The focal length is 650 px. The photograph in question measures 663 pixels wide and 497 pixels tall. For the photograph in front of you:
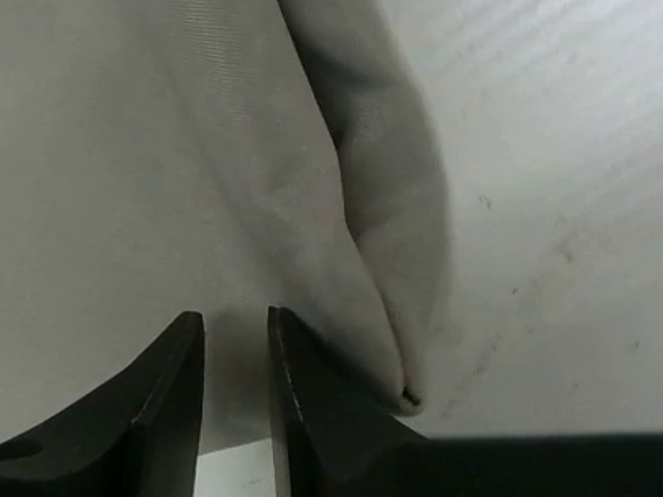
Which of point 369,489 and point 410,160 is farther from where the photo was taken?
point 410,160

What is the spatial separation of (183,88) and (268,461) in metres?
0.096

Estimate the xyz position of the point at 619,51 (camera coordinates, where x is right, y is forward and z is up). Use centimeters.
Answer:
(4.9, 11.6, 3.4)

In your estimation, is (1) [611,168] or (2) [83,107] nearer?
(1) [611,168]

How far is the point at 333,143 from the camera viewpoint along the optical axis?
5.43 inches

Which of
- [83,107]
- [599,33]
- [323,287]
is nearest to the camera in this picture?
[599,33]

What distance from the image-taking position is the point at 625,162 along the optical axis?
11.9cm

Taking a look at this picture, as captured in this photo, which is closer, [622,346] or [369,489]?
[369,489]

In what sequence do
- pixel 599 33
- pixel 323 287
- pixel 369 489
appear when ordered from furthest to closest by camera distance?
pixel 323 287 → pixel 599 33 → pixel 369 489

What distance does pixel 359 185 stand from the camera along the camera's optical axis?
0.137 metres

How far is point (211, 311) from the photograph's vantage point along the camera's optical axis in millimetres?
161

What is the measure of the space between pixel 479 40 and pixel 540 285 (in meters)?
0.048

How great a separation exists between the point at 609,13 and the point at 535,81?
0.051 feet

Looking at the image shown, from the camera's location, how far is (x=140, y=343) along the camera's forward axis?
0.174m

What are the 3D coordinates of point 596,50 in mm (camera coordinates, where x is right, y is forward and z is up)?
(45, 117, 34)

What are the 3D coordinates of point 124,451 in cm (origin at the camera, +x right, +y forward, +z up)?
(-2.5, 7.7, -2.5)

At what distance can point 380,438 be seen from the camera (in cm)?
7.8

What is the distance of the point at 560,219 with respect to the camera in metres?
0.126

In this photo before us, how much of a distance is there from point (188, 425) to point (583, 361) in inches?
3.09

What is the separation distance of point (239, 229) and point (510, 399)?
0.227 ft

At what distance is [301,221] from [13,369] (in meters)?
0.122

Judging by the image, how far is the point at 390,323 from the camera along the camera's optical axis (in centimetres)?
14.3

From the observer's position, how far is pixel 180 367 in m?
0.113
